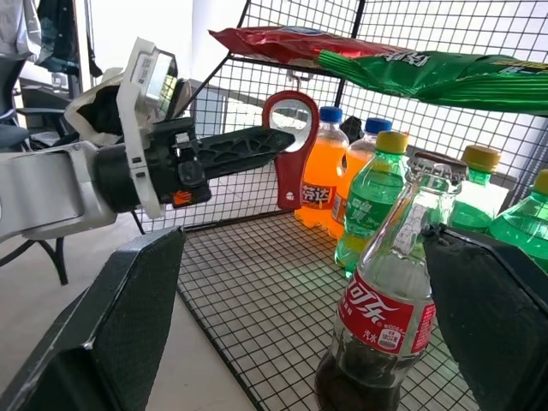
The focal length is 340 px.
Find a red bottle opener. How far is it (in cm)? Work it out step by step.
Position in the image: (297, 111)
Edges: (290, 91), (290, 209)
Span in the image = 209 − 91 = 118 px
True span ≈ 10.0 cm
Distance from the camera = focal length × true span ÷ span in the image = 340 × 10.0 ÷ 118 = 28.8 cm
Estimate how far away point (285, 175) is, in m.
0.284
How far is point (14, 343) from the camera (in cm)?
23.5
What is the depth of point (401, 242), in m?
0.182
